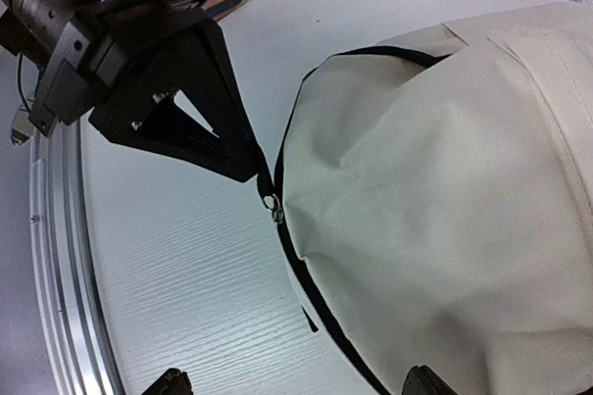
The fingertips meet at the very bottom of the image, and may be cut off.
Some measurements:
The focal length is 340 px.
Query: How far sideways, vertically and forward or back is the cream fabric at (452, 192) from the tool tip? In centimeters, please. A rough figure will do.
Result: right 8, up 3, forward 9
